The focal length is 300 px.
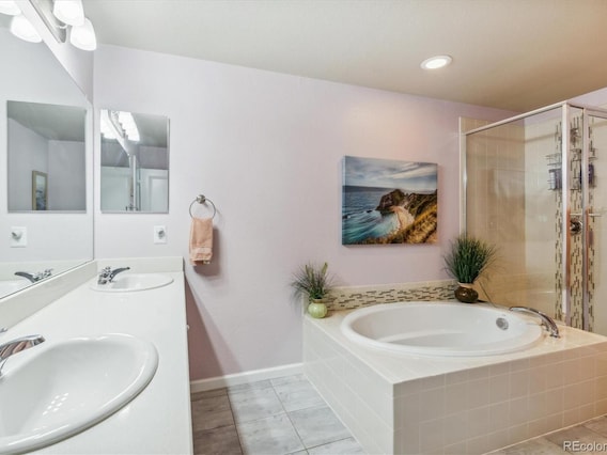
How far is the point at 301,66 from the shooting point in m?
2.19

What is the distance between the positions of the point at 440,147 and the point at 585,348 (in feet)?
5.90

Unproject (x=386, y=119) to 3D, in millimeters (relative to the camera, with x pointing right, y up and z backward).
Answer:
(706, 934, -2607)

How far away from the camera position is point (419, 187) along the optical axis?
2693 millimetres

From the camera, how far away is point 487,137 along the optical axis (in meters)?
2.89

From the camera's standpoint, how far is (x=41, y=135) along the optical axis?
122 centimetres

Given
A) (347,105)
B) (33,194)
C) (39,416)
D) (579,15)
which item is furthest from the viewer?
(347,105)

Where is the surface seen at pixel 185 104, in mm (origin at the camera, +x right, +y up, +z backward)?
(-824, 857, -2039)

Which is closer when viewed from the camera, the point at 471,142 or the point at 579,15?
the point at 579,15

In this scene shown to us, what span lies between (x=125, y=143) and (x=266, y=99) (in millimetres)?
1030

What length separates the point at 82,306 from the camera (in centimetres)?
120

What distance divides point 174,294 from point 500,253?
2.87 meters

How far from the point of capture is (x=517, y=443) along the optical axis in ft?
5.32

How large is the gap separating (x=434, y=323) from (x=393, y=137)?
5.26ft

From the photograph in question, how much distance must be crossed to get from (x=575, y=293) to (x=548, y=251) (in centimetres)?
38

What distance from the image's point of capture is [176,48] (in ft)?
6.33

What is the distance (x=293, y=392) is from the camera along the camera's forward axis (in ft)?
6.89

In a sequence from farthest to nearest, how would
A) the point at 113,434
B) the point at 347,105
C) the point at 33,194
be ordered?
1. the point at 347,105
2. the point at 33,194
3. the point at 113,434

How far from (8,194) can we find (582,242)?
348 cm

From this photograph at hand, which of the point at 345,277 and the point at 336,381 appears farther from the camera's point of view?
the point at 345,277

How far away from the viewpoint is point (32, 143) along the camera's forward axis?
1.15 metres

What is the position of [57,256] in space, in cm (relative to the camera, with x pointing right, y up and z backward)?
(-120, -14, -140)

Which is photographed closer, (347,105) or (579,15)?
(579,15)
